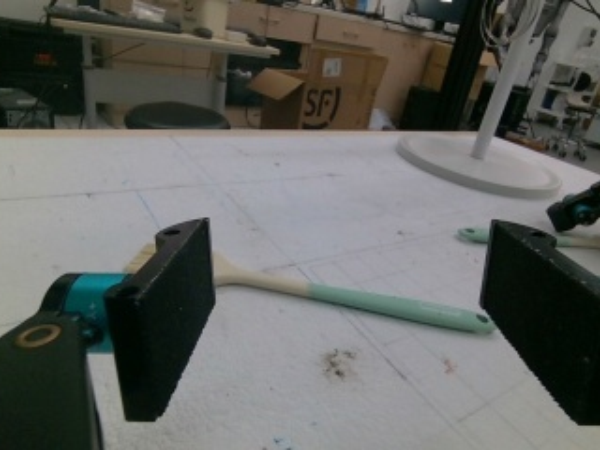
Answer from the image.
Q: The point at 154,383: less than 1.3 in from camera? Return a boolean.
A: False
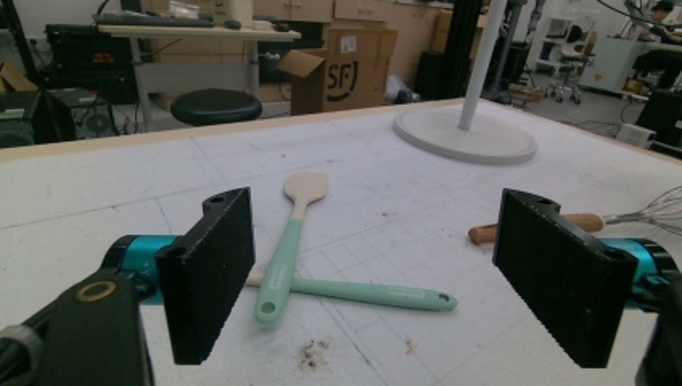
Q: The point at 370,335: less than 4 in from camera? Return a boolean.
A: False
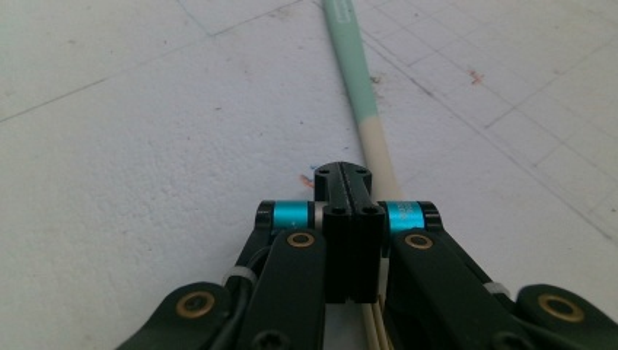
Q: The spatula @ 353,66: less than 3 in from camera? Return a boolean.
A: False
